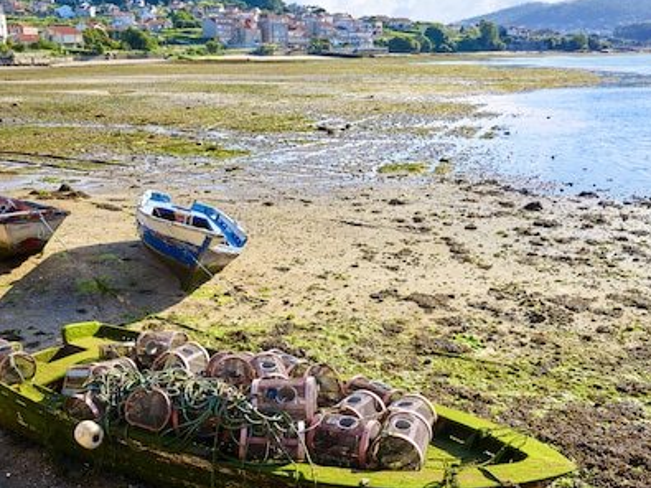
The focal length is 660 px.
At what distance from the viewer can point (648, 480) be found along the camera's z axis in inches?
291

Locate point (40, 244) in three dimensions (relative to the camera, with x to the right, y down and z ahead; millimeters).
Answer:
(-5883, 15, 13279)

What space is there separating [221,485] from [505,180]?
18.6 metres

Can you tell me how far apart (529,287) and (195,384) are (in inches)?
330

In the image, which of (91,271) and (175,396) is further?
(91,271)

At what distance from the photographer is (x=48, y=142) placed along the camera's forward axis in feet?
91.1

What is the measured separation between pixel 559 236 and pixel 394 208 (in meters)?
4.48

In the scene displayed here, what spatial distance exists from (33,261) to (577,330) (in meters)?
10.8

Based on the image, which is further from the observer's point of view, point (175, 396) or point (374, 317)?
point (374, 317)

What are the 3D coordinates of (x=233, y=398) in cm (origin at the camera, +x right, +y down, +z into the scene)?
(-92, 154, 645)

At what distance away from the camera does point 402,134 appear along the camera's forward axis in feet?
106

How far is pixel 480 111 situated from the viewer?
1669 inches

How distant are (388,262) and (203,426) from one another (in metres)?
8.41

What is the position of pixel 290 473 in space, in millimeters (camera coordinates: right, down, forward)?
(-318, 2108, 5907)

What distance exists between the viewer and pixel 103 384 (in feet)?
22.6

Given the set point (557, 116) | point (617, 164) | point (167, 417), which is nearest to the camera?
point (167, 417)

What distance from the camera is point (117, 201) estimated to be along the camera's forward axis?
1850 centimetres

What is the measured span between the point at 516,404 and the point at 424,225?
28.3ft

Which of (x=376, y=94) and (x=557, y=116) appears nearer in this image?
(x=557, y=116)

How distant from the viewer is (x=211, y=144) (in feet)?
93.0

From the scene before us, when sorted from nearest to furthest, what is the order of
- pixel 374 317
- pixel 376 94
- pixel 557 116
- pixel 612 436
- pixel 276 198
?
pixel 612 436 → pixel 374 317 → pixel 276 198 → pixel 557 116 → pixel 376 94

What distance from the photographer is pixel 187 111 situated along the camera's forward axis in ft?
128

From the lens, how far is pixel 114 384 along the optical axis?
22.7 ft
